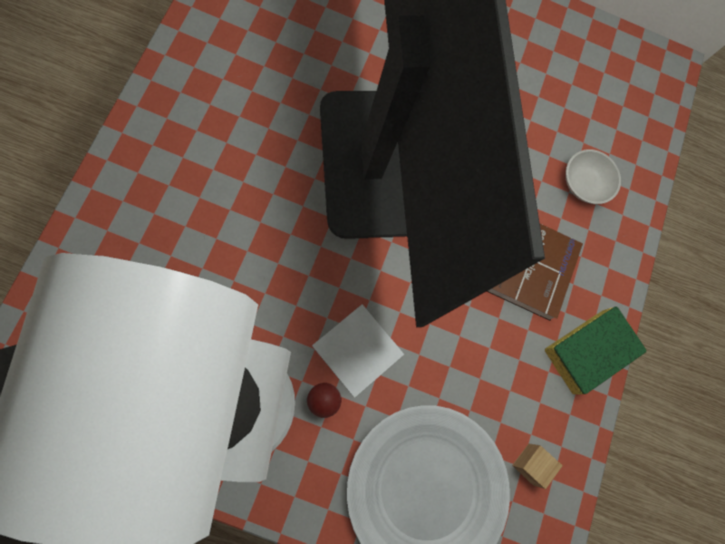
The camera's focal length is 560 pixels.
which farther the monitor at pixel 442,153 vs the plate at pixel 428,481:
the plate
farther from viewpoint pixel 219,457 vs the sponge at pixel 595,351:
the sponge at pixel 595,351
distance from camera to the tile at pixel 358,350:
736 millimetres
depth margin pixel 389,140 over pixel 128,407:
435 millimetres
